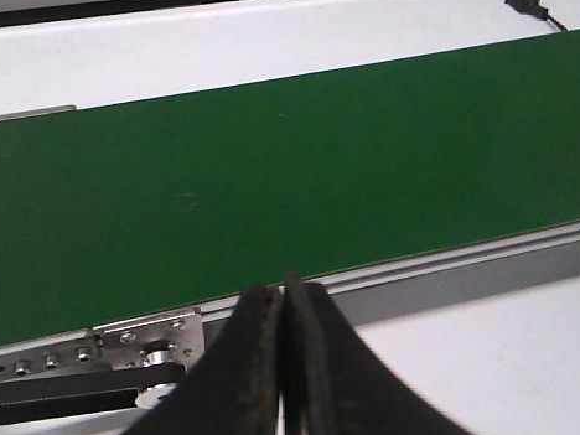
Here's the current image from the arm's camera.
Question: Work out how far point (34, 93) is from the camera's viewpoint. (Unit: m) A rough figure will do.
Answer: approximately 0.48 m

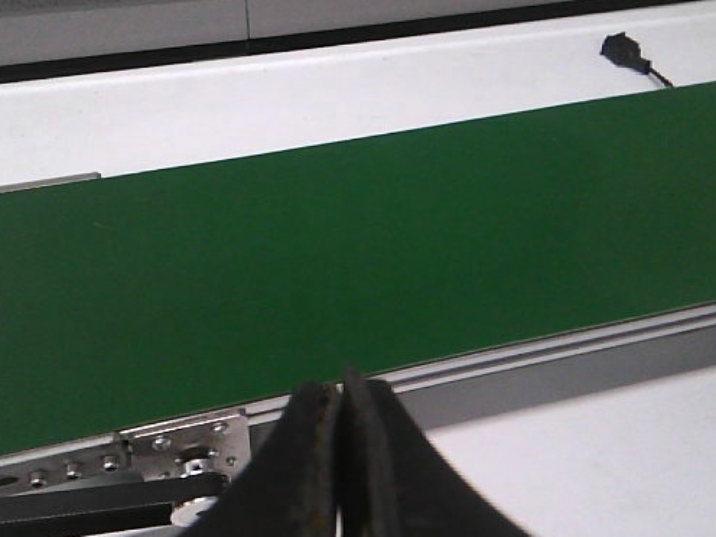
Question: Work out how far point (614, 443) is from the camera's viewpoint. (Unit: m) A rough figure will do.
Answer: approximately 0.37 m

